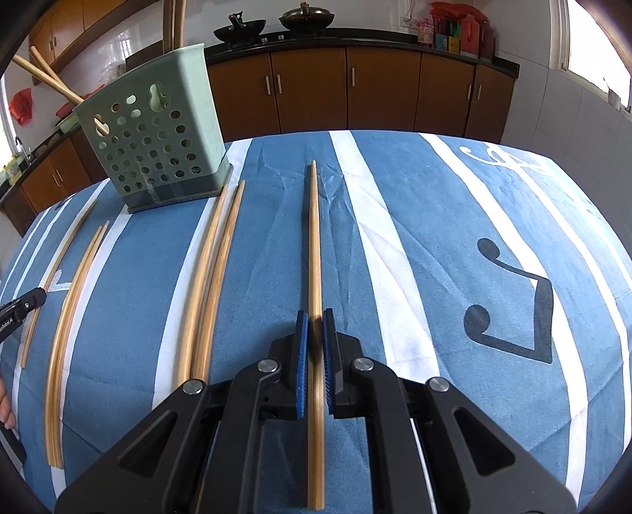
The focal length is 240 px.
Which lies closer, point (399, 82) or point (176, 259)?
point (176, 259)

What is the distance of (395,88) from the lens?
106.2cm

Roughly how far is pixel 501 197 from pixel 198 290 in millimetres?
299

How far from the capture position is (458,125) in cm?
120.3

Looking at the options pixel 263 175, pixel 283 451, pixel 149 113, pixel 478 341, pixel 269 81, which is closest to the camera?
pixel 283 451

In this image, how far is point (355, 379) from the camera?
0.245 feet

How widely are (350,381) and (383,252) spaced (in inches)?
4.13

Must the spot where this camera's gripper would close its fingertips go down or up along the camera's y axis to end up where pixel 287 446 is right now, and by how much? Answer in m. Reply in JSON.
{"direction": "down", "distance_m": 0.054}

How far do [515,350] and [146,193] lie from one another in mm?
342

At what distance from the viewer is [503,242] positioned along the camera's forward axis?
16.4 cm

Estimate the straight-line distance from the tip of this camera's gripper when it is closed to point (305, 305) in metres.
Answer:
0.015

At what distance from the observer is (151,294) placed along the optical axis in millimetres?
149

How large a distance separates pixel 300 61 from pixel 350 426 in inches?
53.61

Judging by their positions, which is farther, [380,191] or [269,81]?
[269,81]

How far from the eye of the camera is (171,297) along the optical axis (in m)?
0.147

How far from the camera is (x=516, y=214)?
18.7 centimetres

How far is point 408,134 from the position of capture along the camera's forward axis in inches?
11.72

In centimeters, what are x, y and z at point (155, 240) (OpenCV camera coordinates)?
(-14.5, -1.5, 18.5)

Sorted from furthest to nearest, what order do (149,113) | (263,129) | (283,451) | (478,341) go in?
(263,129), (149,113), (478,341), (283,451)

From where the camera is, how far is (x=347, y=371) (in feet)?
0.261

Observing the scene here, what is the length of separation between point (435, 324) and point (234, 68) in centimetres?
137.0

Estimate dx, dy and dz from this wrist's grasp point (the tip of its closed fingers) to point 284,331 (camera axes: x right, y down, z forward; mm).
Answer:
(-19, 5, 1)

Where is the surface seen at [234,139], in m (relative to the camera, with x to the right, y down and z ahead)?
(-0.473, -0.683, 1.248)

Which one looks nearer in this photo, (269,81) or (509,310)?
(509,310)

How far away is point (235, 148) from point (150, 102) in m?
0.155

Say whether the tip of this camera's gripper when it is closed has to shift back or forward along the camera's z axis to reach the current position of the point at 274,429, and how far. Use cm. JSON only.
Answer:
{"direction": "back", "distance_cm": 3.3}

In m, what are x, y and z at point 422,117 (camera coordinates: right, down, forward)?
(0.638, -0.837, 1.190)
